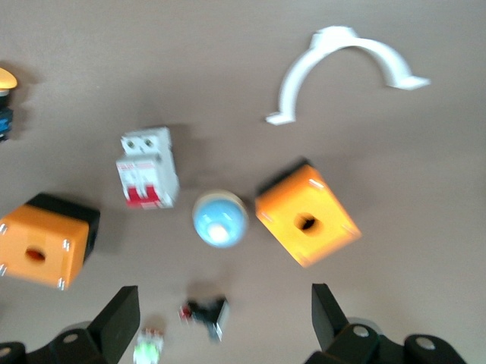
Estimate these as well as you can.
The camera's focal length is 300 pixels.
Depth to the white curved clip at <336, 37>, please. Use centimeters.
About 27.0 cm.
Give an estimate of the distance between the pale blue round button at <220, 218> and the whole orange box at <307, 214>. Use centimeters.
About 9.6 cm.
Planning a pinch grasp: is the pale blue round button at <220, 218> narrower than the 3 cm finger gap? Answer yes or no.
No.
Give an estimate of the distance between the white curved clip at <336, 37> and the breaker at <148, 167>. Use centimeters.
About 21.3 cm.
